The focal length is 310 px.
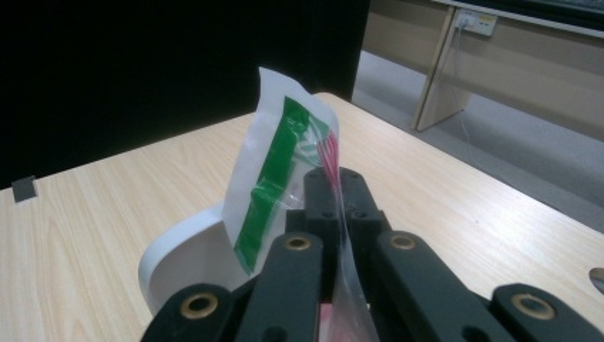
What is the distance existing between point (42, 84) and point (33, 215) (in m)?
0.250

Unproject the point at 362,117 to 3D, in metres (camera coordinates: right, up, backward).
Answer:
(0.118, 0.104, -0.590)

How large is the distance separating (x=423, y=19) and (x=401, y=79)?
2.067 feet

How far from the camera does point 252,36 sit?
71.0 centimetres

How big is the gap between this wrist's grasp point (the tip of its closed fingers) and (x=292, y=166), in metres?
0.019

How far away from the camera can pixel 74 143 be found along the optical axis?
54.4 centimetres

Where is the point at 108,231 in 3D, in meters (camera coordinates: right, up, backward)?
(-0.215, -0.066, -0.344)

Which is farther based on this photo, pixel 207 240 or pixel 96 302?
pixel 96 302

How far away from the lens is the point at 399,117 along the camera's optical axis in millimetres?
2070

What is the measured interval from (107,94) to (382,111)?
1887 mm

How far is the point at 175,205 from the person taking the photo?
1.245 feet

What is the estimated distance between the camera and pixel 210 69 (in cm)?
66.1

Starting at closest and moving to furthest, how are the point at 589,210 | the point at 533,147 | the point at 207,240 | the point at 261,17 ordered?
the point at 207,240, the point at 261,17, the point at 589,210, the point at 533,147

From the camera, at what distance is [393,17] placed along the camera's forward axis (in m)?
1.701

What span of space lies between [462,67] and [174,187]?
1.640 metres

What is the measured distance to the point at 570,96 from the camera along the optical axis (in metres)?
1.329

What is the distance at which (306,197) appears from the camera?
9.2cm

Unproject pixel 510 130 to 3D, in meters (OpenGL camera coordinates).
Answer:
(1.379, 0.275, -2.016)

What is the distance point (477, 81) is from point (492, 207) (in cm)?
139.7

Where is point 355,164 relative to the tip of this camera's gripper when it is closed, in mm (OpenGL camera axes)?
(75, 20, -363)

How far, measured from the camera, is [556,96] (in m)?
1.363

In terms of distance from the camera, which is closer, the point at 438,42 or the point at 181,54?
the point at 181,54

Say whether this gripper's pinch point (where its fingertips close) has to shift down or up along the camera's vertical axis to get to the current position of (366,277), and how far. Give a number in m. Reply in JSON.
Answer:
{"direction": "down", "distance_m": 0.019}

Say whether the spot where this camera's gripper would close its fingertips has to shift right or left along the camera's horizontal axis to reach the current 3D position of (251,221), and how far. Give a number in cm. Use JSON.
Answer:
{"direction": "left", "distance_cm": 2.9}

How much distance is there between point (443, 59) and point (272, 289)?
1827 mm

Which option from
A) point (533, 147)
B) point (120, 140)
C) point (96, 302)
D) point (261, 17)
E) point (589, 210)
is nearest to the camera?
point (96, 302)
